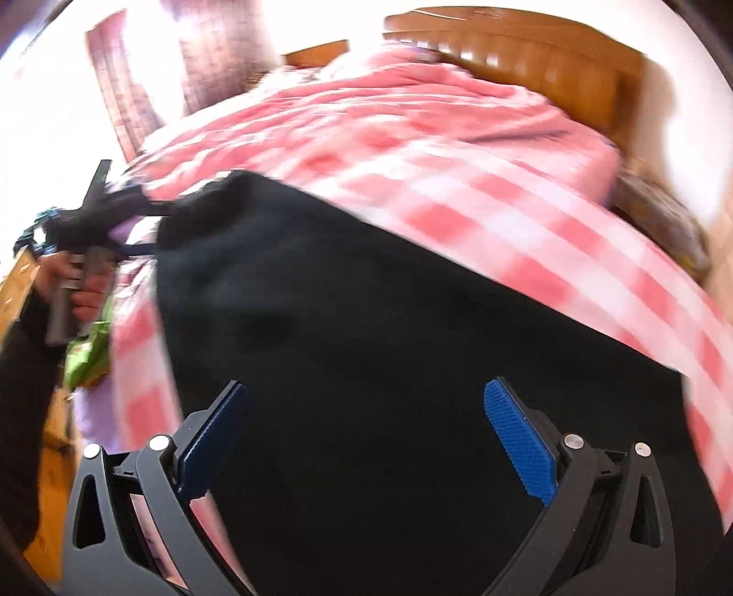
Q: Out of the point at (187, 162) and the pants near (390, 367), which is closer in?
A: The closer one is the pants near (390, 367).
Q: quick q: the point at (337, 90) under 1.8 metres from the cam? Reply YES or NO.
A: YES
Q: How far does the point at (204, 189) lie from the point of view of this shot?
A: About 0.329 metres.
